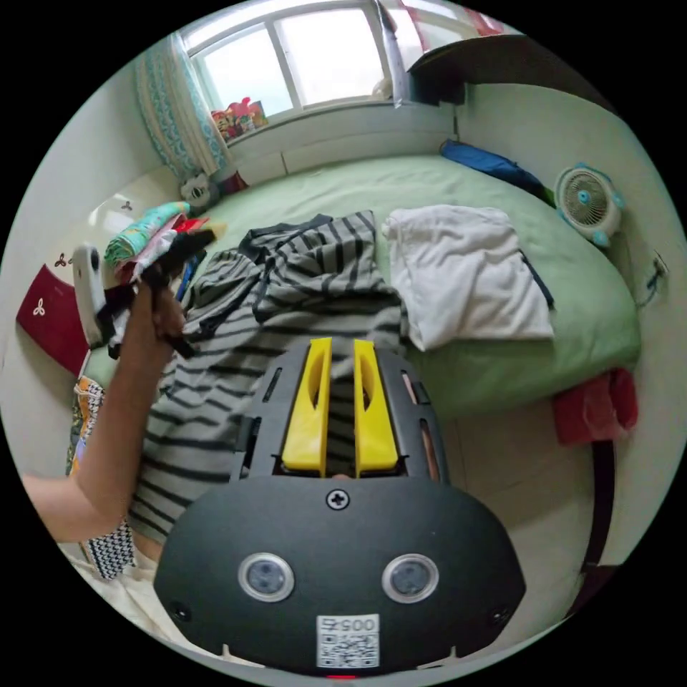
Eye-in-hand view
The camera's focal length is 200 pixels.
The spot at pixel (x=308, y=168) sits 1.145 metres from the camera.
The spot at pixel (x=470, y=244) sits 0.282 metres from the camera.
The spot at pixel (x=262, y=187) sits 1.071 metres from the camera.
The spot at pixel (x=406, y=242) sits 0.312 metres from the camera.
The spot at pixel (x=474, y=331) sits 0.235 metres from the camera.
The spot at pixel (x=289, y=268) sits 0.376 metres from the camera.
